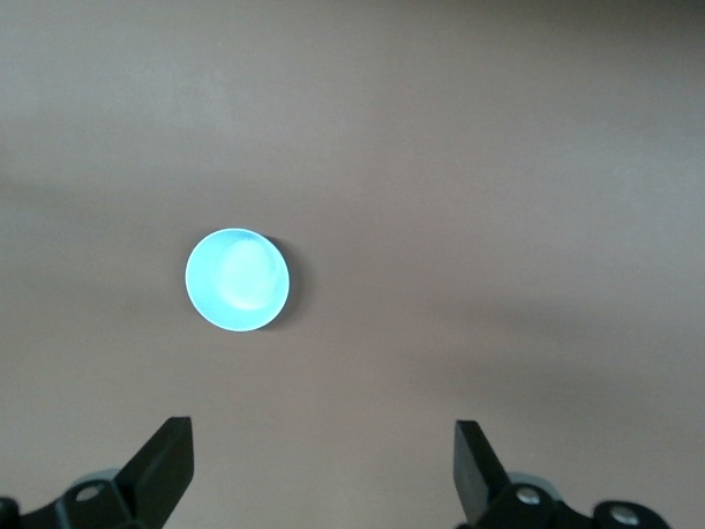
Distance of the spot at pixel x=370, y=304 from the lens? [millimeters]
About 544 millimeters.
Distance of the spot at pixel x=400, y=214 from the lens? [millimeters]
About 525 millimeters.
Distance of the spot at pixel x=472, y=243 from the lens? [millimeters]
About 524 millimeters.
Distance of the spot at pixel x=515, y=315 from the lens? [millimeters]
About 534 millimeters.
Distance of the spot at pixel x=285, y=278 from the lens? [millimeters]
About 515 millimeters.
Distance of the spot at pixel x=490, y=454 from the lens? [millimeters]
About 124 millimeters.
